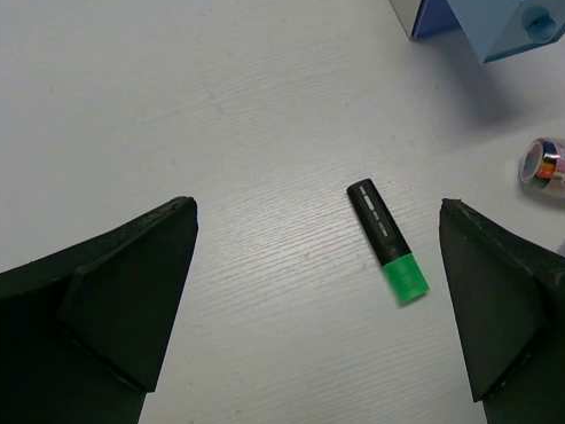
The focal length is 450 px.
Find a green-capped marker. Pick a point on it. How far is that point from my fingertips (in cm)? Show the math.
Where the fingertips would meet: pixel (315, 208), depth: about 14.9 cm
Green-capped marker: pixel (400, 267), depth: about 35.9 cm
Forward = object depth - fingertip depth = 35.9 - 14.9 = 21.0 cm
Right of the fingertips: about 6.0 cm
Down from the fingertips: about 7.1 cm
Straight-line distance = sqrt(forward^2 + right^2 + down^2) = sqrt(21.0^2 + 6.0^2 + 7.1^2) = 23.0 cm
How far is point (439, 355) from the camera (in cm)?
34.9
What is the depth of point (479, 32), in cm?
34.3
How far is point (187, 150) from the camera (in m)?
0.407
